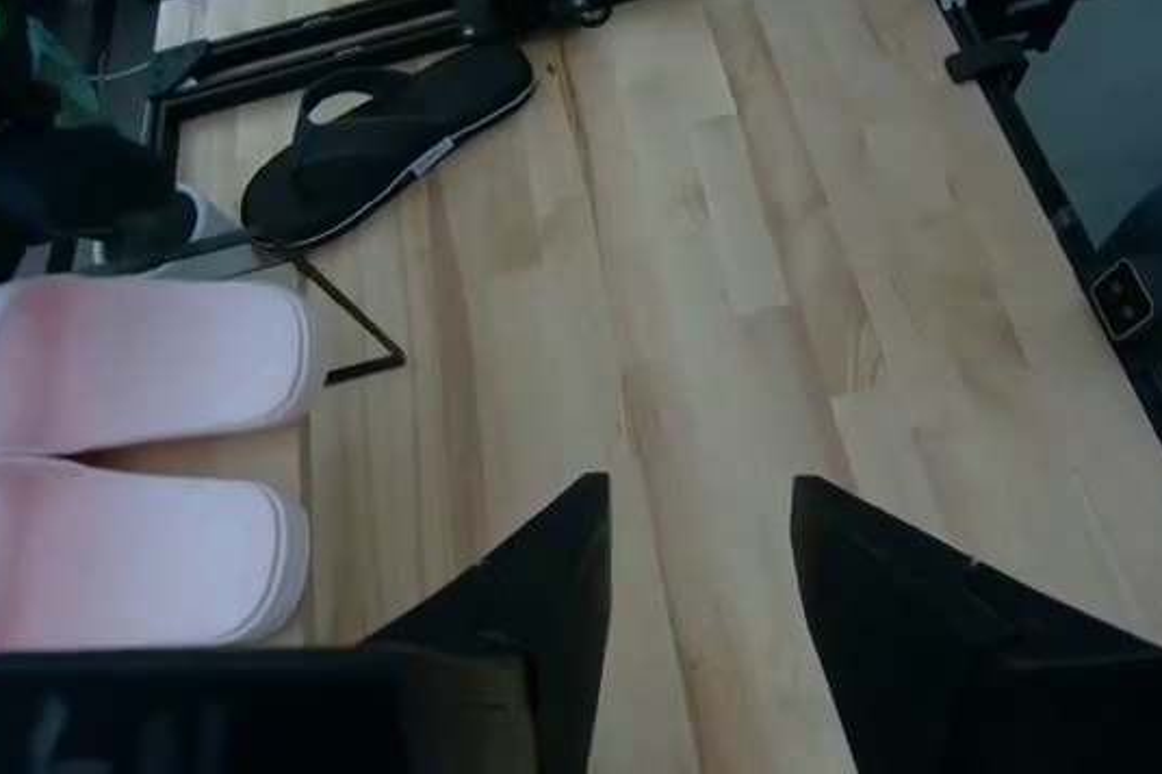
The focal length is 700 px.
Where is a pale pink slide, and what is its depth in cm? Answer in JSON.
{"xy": [92, 363], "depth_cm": 37.0}
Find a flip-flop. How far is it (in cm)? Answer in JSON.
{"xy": [356, 157], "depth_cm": 58.0}
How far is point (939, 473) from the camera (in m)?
0.464
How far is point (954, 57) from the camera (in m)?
0.588
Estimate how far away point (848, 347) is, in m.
0.507
